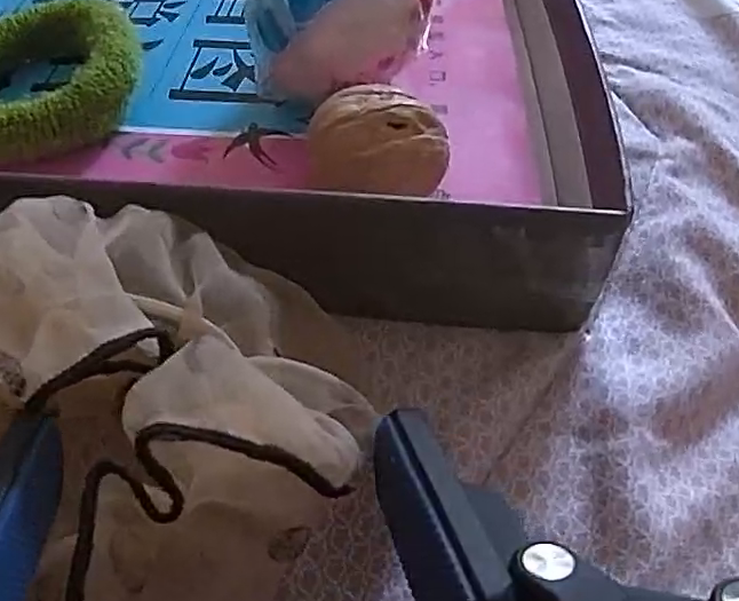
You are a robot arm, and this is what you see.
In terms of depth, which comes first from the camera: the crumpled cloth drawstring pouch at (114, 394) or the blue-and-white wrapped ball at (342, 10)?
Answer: The crumpled cloth drawstring pouch
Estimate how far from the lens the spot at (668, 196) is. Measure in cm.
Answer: 19.0 centimetres
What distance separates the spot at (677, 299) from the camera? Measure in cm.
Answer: 16.6 centimetres
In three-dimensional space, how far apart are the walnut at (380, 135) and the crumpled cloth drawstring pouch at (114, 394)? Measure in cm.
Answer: 8.6 centimetres
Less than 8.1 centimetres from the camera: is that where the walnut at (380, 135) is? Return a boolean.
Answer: False
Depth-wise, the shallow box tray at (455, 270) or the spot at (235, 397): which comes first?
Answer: The spot at (235, 397)
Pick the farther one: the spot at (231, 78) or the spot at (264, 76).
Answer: The spot at (231, 78)
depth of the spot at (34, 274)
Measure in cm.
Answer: 10.5 centimetres
